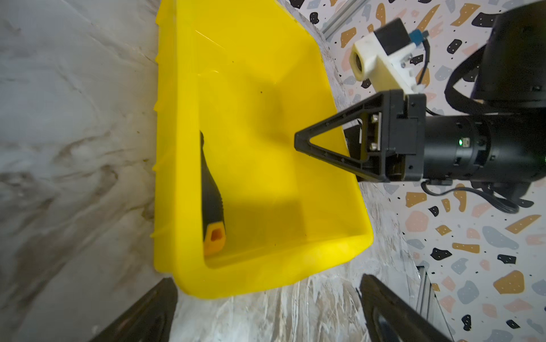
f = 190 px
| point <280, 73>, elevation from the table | 2.3 cm. |
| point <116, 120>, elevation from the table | 0.0 cm. |
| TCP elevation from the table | 6.7 cm. |
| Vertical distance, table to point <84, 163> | 0.0 cm. |
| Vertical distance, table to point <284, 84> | 2.2 cm. |
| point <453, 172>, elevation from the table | 14.5 cm. |
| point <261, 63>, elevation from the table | 1.8 cm. |
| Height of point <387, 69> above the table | 13.2 cm. |
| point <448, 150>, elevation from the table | 14.8 cm. |
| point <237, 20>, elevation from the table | 3.9 cm. |
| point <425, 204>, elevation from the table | 6.1 cm. |
